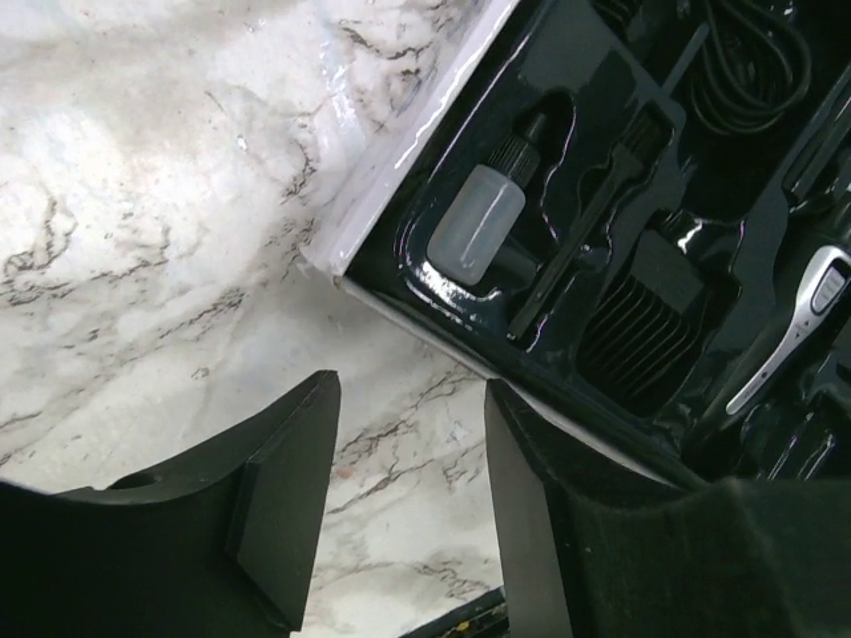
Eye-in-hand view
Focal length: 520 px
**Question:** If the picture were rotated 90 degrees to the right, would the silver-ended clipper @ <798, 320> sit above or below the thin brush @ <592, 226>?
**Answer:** Below.

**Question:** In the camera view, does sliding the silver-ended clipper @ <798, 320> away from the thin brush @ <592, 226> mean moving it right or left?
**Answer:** Right.

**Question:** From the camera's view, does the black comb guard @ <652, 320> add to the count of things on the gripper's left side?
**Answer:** No.

